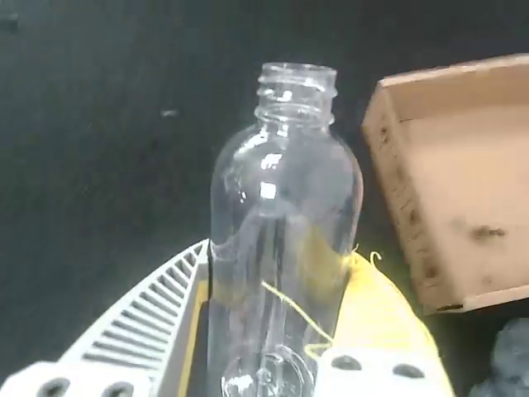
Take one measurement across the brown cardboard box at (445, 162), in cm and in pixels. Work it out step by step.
Actual size ≈ 16.5 cm
Endpoints: (445, 68), (445, 310)
Size in pixels = 310 − 68 = 242 px
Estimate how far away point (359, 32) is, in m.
0.347
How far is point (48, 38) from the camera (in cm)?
35.3
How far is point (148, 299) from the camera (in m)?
0.100
